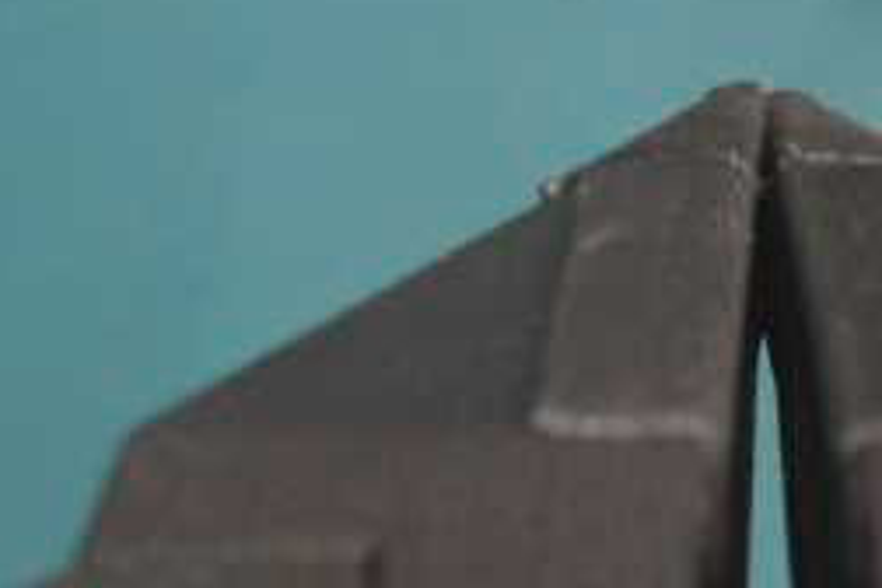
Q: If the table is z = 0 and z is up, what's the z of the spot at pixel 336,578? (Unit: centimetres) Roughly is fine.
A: 19 cm
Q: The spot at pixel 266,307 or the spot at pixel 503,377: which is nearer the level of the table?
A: the spot at pixel 266,307
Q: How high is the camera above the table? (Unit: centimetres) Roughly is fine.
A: 26 cm
